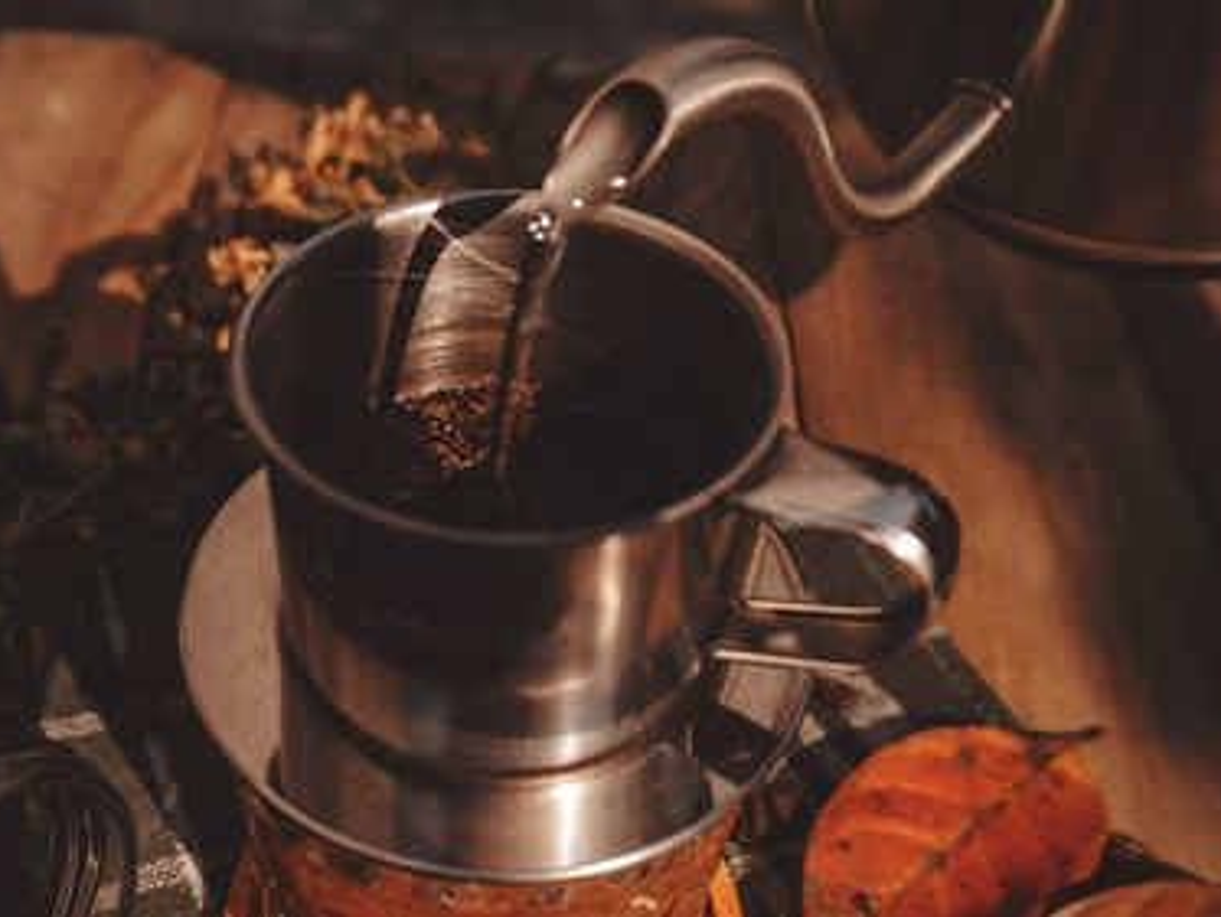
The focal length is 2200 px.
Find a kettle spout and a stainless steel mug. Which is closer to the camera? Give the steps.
Kettle spout: at (794, 115), depth: about 30.0 cm
Stainless steel mug: at (579, 585), depth: about 25.7 cm
Depths: 25.7 < 30.0
Closer: stainless steel mug
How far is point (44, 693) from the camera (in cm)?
38.0
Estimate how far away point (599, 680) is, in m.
0.274
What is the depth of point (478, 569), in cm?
25.2
